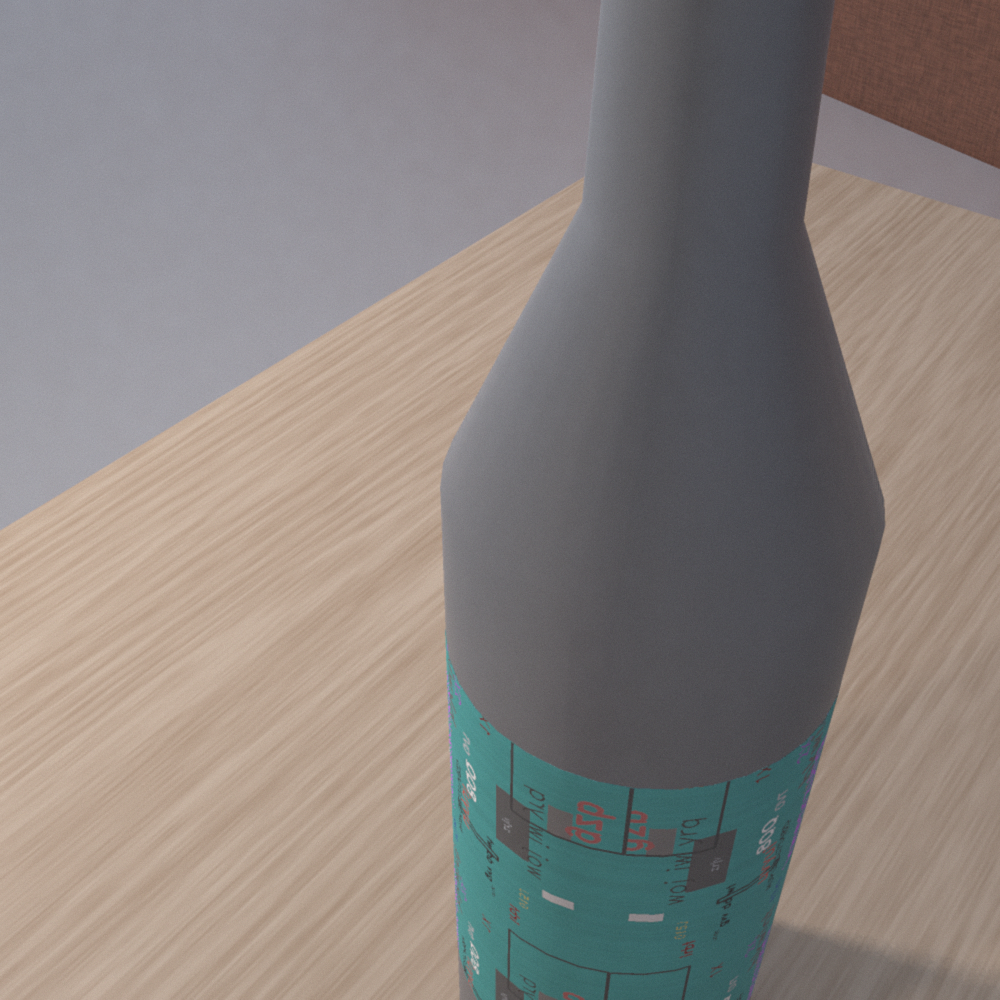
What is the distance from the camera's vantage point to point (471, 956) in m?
0.279

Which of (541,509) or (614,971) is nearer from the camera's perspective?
(541,509)

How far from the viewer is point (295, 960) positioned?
338mm

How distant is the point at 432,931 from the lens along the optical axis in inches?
13.57

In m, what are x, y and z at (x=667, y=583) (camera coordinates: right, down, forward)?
(0.025, 0.012, 0.176)

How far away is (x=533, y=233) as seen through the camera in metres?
0.658

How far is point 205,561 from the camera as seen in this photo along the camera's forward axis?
0.461 metres

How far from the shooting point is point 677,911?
22.8cm

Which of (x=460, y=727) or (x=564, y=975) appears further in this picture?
(x=564, y=975)

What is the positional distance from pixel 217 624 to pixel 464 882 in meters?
0.201

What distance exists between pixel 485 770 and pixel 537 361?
0.276 ft

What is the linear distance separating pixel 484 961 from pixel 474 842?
43 millimetres

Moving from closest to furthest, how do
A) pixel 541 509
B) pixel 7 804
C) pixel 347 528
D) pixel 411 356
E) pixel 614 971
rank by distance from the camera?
pixel 541 509, pixel 614 971, pixel 7 804, pixel 347 528, pixel 411 356

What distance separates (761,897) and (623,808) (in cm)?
5.4

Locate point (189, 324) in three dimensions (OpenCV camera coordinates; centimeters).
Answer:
(-59.9, -33.8, 231.4)

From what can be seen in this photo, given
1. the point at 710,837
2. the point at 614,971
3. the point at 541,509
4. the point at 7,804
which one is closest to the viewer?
the point at 541,509

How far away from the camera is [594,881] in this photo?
0.223 metres

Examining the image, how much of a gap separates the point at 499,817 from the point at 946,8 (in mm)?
3014

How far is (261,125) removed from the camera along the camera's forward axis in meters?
3.012

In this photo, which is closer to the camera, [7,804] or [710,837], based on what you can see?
[710,837]

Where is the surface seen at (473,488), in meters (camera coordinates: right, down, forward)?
(-0.004, -0.002, 0.193)

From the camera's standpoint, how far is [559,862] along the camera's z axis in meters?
0.223

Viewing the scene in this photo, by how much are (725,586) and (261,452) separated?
1.190 ft
